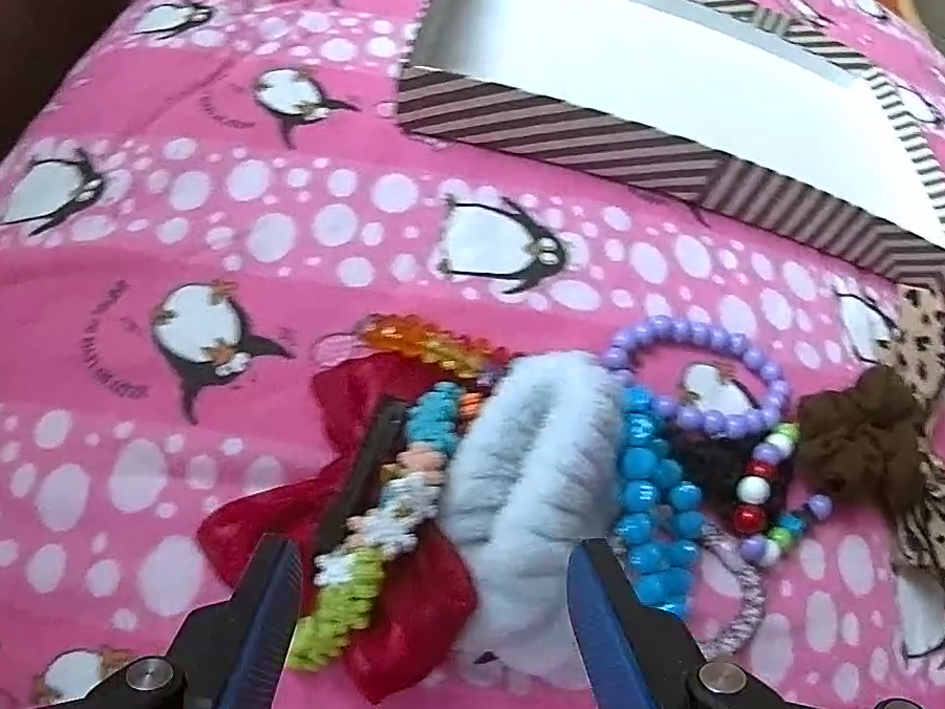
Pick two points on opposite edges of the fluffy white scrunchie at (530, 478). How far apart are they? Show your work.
Physical size ≈ 8.1 cm
Edges: (502, 660), (556, 354)
Size in the image = √((556 − 502)² + (660 − 354)²) = 311 px
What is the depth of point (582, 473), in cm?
15.4
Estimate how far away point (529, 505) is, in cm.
15.0
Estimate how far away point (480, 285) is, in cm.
23.9
